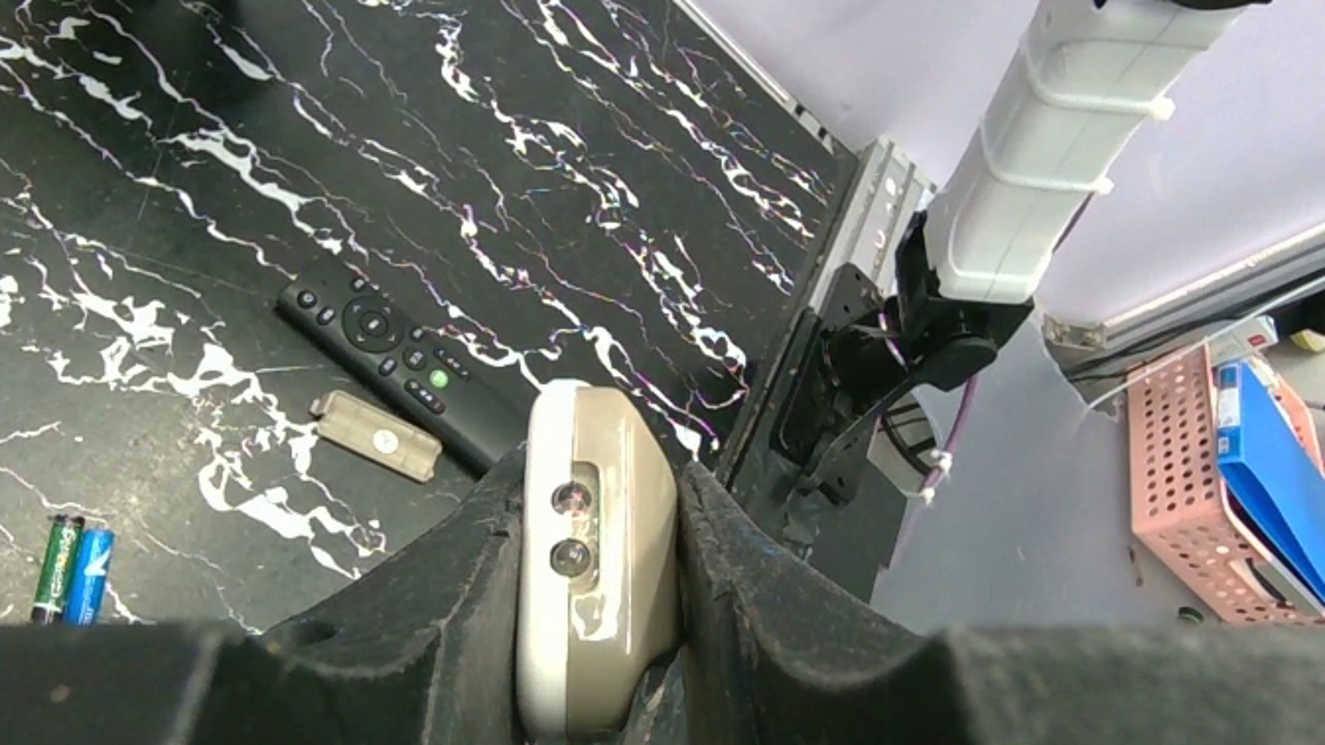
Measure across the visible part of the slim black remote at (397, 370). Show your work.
Real size ≈ 3.8 cm
Endpoints: (379, 393), (428, 334)
Size in the image = √((428 − 379)² + (393 − 334)²) = 77 px
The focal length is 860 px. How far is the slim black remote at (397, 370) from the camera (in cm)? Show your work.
Distance from the camera = focal length × real size ÷ size in the image = 860 × 3.8 ÷ 77 = 42.4 cm
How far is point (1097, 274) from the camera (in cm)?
79.4
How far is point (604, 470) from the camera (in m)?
0.115
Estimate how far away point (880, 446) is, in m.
0.601
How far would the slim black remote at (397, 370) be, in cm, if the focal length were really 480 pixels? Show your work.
Distance from the camera = focal length × real size ÷ size in the image = 480 × 3.8 ÷ 77 = 23.7 cm
